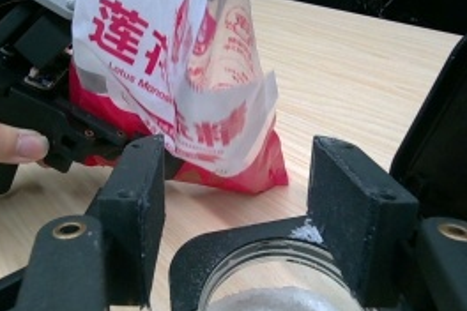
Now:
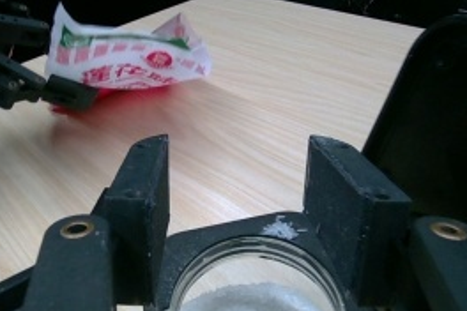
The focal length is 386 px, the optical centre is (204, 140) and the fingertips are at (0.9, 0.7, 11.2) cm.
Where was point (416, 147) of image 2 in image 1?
[456, 153]
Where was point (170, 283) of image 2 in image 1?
[198, 285]
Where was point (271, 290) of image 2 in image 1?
[295, 295]
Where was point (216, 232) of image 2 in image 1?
[243, 234]
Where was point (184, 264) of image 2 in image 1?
[212, 265]
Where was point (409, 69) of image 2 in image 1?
[450, 72]
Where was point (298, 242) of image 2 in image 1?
[326, 246]
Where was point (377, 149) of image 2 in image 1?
[411, 156]
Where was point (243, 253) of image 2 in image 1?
[270, 256]
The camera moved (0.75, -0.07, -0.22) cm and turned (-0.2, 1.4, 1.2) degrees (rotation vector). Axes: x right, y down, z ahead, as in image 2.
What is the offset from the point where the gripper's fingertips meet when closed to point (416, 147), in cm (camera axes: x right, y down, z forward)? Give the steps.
Match in image 1: (456, 153)
Lens distortion: small
With the camera's turn undone = (456, 153) rotated by (0.2, -1.4, -1.2) degrees = (443, 146)
Disparity in x = 443 - 416 = 27 px
Pixels from centre = 443 - 204 = 239 px
Depth = (focal length · move right - pixels from centre · move ahead) / disparity = (386 · 0.75 - 239 · (-0.22)) / 27 = (289.5 - (-52.58)) / 27 = 342.08 / 27 = 12.7 cm
Right of the camera = (x - centre x) · depth / focal length = (416 - 204) · 12.7 / 386 = 7.0 cm
Down from the camera = (y - centre y) · depth / focal length = (147 - 140) · 12.7 / 386 = 0.2 cm
Offset = (right, down, depth) - fingertips = (7.0, 0.2, 12.7) - (0.9, 0.7, 11.2) = (6.1, -0.5, 1.5) cm
Between the fingers? no
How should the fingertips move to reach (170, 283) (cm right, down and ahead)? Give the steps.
Match in image 1: (198, 285)
Lens distortion: small
With the camera's turn undone = (198, 285) rotated by (0.2, -1.4, -1.2) degrees = (192, 284)
Disparity in x = 192 - 170 = 22 px
Pixels from centre = 192 - 204 = -12 px
Depth = (focal length · move right - pixels from centre · move ahead) / disparity = (386 · 0.75 - (-12) · (-0.22)) / 22 = (289.5 - 2.64) / 22 = 286.86 / 22 = 13.0 cm
Right of the camera = (x - centre x) · depth / focal length = (170 - 204) · 13.0 / 386 = -1.1 cm
Down from the camera = (y - centre y) · depth / focal length = (283 - 140) · 13.0 / 386 = 4.8 cm
Offset = (right, down, depth) - fingertips = (-1.1, 4.8, 13.0) - (0.9, 0.7, 11.2) = (-2.0, 4.1, 1.8) cm
Between the fingers? no
